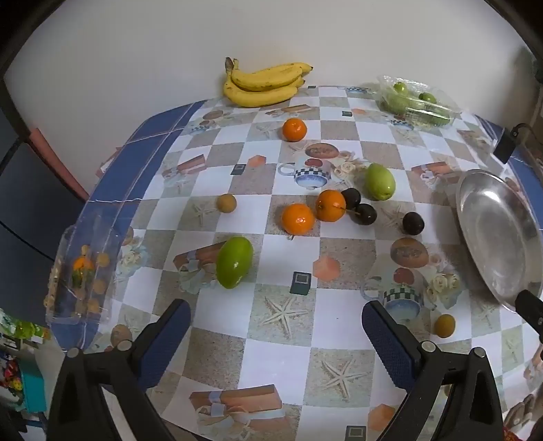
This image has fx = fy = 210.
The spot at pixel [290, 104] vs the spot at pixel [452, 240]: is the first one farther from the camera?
yes
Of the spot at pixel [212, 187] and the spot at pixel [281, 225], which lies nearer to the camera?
the spot at pixel [281, 225]
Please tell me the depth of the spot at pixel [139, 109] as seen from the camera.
56.4 cm
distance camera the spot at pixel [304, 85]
47.6 cm
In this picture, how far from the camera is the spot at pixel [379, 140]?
31.4 cm
